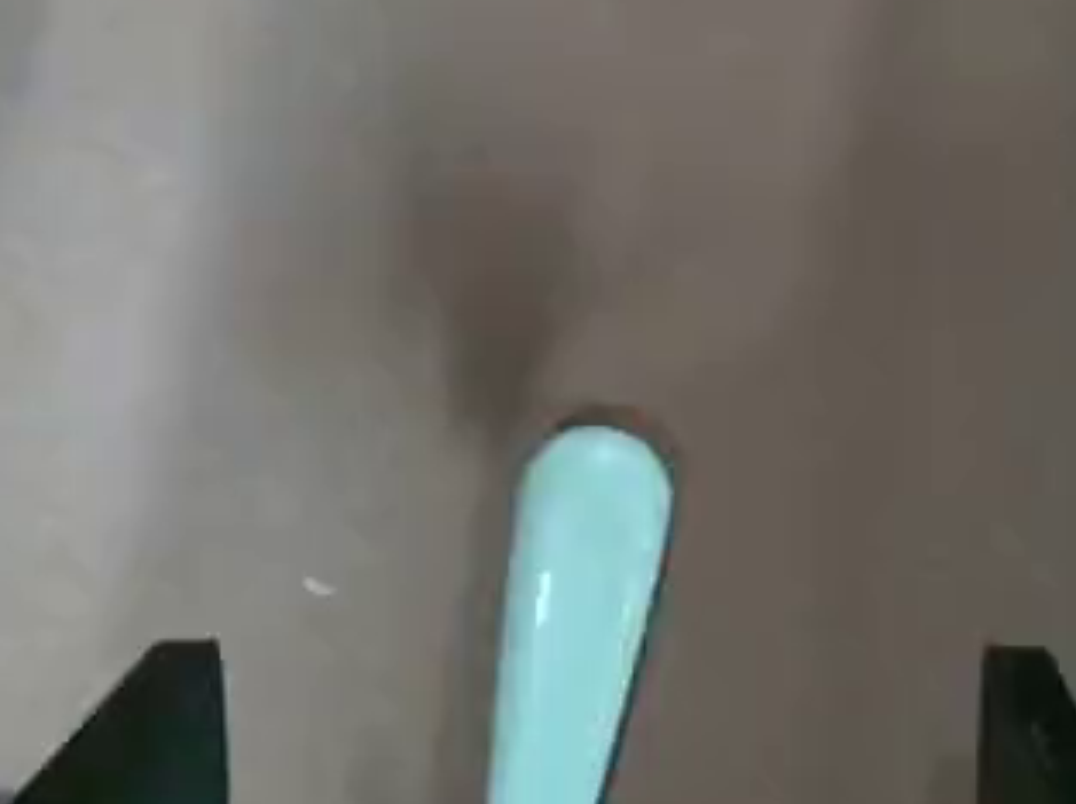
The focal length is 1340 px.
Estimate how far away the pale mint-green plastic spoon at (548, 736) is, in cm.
21.2
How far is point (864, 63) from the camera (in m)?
0.194
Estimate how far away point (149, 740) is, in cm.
12.2
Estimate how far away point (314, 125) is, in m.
0.196
